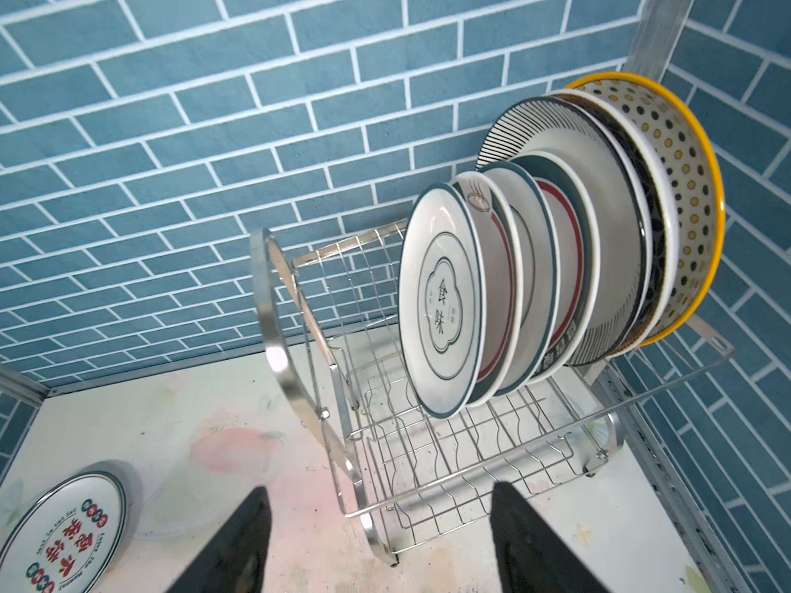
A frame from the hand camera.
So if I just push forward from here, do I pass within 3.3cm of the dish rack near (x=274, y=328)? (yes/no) no
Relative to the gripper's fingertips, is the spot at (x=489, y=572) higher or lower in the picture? lower
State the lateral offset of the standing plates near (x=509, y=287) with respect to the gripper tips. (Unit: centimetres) 9.5cm to the right
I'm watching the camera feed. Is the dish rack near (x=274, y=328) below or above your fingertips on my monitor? above
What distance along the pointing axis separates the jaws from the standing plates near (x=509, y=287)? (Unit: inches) approx. 6.0in
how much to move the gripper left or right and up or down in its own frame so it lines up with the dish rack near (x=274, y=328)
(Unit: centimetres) 6.8cm to the left and 2.5cm down
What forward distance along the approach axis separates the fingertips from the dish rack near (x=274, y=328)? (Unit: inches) approx. 5.2in
